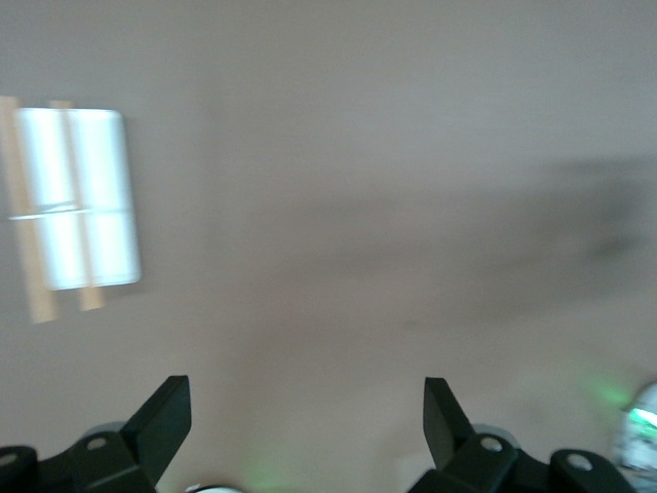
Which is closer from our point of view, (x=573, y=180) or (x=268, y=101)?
(x=268, y=101)

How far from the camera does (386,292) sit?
0.70 meters

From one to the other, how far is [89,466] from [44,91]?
0.58 meters

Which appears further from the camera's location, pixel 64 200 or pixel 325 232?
pixel 325 232

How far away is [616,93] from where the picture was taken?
0.75m

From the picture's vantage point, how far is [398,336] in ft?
2.37

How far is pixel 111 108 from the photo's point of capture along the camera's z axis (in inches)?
20.90

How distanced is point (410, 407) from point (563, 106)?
62.9cm

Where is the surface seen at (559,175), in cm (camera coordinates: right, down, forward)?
(43.4, -14.4, 75.1)

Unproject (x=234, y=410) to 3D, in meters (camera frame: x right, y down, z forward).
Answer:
(-0.163, 0.267, 0.663)

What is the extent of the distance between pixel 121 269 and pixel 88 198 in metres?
0.11

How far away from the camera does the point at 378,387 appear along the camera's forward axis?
732mm

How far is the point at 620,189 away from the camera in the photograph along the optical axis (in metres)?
0.80

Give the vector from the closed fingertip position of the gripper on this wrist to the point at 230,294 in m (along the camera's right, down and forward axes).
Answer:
(-0.148, 0.006, 0.460)

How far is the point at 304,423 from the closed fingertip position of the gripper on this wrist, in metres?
0.59

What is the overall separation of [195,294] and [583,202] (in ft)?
2.44

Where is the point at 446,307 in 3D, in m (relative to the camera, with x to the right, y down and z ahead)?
(0.212, 0.105, 0.738)

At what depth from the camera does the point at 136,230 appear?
56.8cm

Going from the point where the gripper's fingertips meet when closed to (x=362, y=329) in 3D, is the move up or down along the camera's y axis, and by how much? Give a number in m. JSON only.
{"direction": "down", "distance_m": 0.075}

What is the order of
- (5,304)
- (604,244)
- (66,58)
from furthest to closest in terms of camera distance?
1. (604,244)
2. (5,304)
3. (66,58)

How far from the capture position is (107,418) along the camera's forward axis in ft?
2.00

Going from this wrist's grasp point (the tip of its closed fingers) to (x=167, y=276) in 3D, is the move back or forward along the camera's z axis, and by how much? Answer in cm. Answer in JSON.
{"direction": "forward", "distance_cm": 42.9}

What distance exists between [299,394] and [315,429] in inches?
3.15

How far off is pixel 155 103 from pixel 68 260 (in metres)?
0.25

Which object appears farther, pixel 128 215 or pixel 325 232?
pixel 325 232

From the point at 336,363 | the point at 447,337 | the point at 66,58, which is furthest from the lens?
the point at 447,337

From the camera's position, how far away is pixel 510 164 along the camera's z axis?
71.7cm
